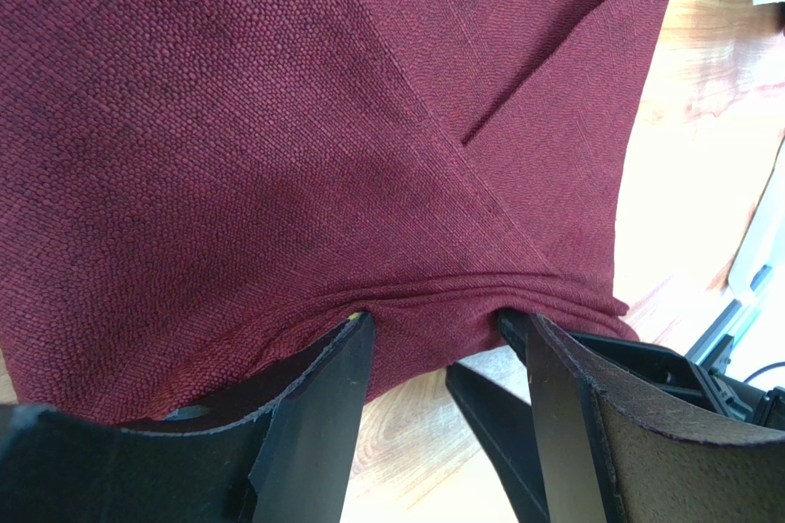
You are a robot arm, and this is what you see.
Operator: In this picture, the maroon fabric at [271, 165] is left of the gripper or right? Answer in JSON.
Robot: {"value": "left"}
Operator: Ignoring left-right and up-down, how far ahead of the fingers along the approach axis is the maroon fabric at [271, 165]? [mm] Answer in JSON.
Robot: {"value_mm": 18}
